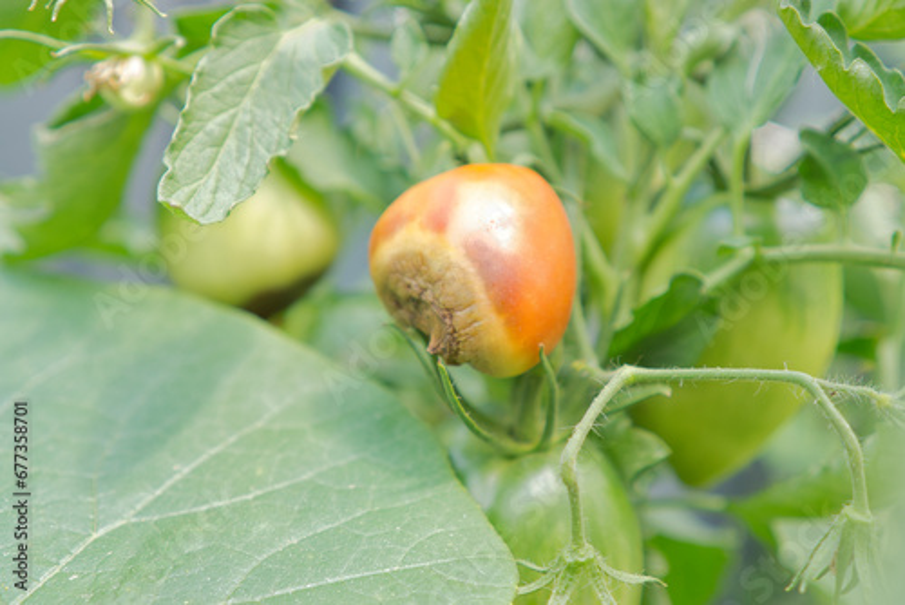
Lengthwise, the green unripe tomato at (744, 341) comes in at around 0.066 m.
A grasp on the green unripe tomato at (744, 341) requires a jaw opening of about 0.046 m.
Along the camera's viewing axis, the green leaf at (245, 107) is 0.246 m out.
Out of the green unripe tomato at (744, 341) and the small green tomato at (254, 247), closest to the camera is the green unripe tomato.
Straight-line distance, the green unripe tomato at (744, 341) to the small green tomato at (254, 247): 0.138 m.
